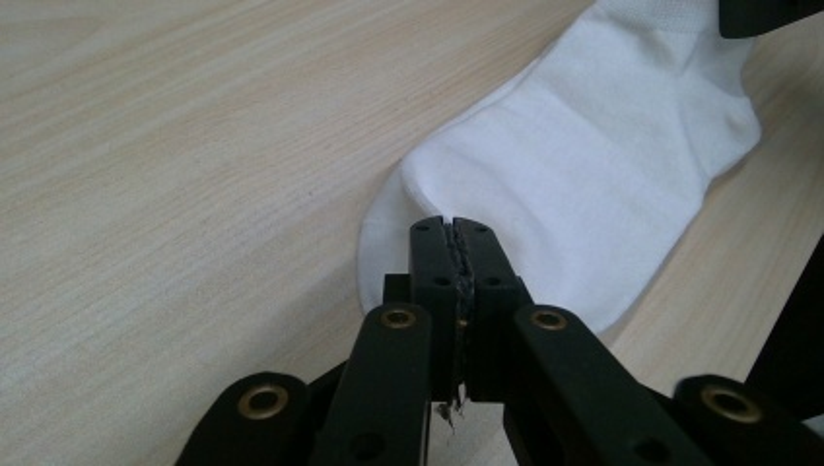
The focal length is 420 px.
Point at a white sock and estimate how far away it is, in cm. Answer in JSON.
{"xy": [580, 160], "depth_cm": 15.2}
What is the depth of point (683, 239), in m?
0.164
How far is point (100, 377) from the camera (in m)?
0.103
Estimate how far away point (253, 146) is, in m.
0.140
